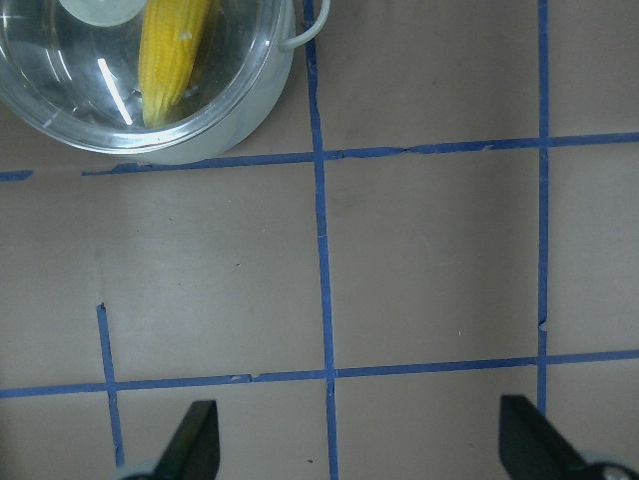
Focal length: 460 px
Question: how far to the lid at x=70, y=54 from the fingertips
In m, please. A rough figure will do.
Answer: My estimate: 0.38 metres.

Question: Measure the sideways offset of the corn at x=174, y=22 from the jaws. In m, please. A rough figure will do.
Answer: For the corn at x=174, y=22: 0.13 metres to the left.

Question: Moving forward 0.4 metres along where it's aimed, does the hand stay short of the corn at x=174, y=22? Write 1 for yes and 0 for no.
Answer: 0

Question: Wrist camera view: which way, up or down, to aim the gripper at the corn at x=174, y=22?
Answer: It has to go up to point at the corn at x=174, y=22.

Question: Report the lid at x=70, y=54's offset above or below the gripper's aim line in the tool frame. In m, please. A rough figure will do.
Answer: The up/down move of the end effector in its own frame that lines it up with the lid at x=70, y=54 is 0.19 metres up.

